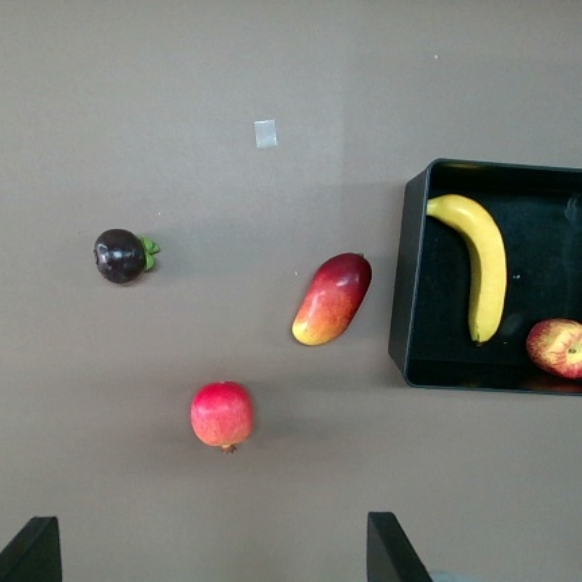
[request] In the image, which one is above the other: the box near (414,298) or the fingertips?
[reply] the box near (414,298)
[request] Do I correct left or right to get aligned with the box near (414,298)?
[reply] right
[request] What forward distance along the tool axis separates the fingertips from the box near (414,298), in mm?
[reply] 392 millimetres
